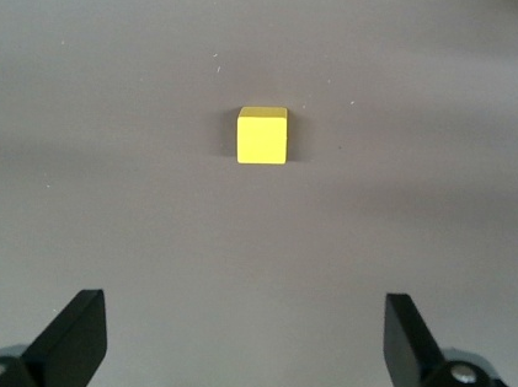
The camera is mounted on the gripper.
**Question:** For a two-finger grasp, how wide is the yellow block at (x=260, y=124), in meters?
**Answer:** about 0.048 meters

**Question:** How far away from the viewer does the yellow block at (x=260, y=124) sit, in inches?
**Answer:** about 18.8 inches

